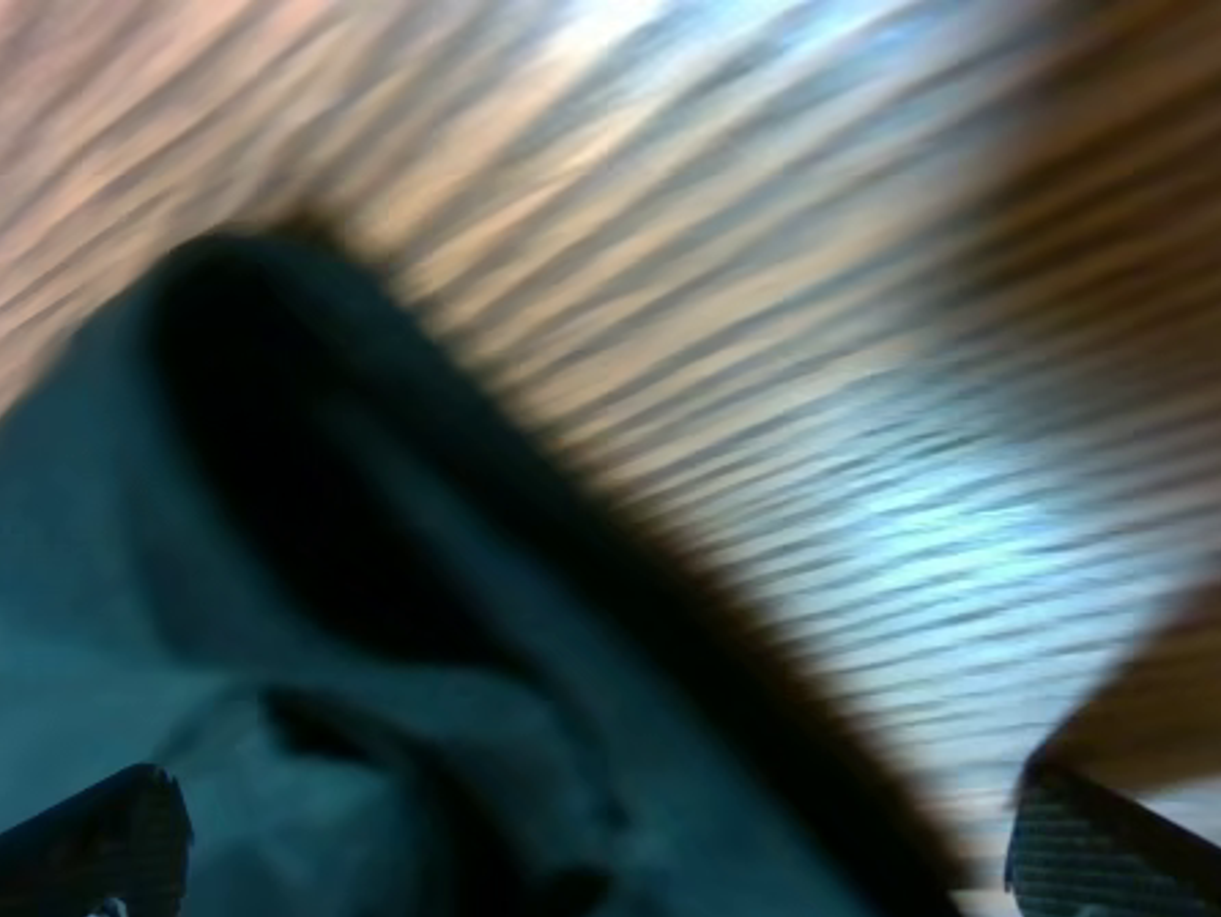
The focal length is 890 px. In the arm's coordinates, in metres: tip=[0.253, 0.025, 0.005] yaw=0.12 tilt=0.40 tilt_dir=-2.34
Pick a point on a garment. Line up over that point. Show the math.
Garment: at (253, 576)
Where the gripper would land: (634, 715)
Offset right in the picture ≈ -0.052 m
Offset up in the picture ≈ 0.007 m
Picture right, in the arm's axes = (cos(yaw), sin(yaw)) = (cos(0.12), sin(0.12)) = (0.993, 0.120)
Picture up, in the arm's axes = (-sin(yaw), cos(yaw)) = (-0.120, 0.993)
Move = offset right × picture right + offset up × picture up = -0.052 × (0.993, 0.120) + 0.007 × (-0.120, 0.993) = (-0.052, 0.001) m
Goal = tip + move = (0.253, 0.025) + (-0.052, 0.001) = (0.201, 0.026) m
Length of the move = √((-0.052)² + 0.001²) = 0.052 m
Already lined up (within 0.02 m)? 0.052 ≥ 0.02, so no
